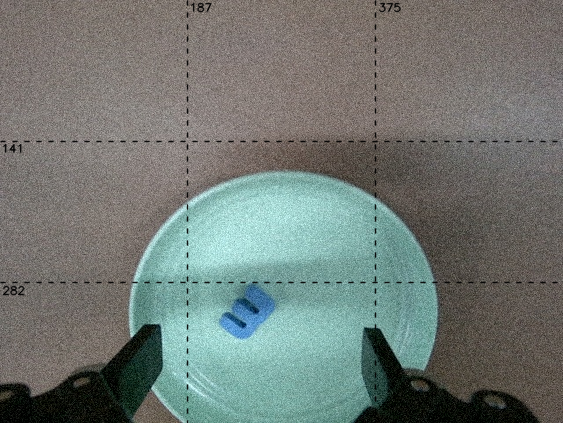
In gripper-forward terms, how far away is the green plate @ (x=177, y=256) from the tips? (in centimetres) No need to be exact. 6 cm
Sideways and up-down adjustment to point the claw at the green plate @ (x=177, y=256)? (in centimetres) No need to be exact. 6 cm to the left, 3 cm up
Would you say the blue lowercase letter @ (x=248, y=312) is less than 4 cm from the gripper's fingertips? no
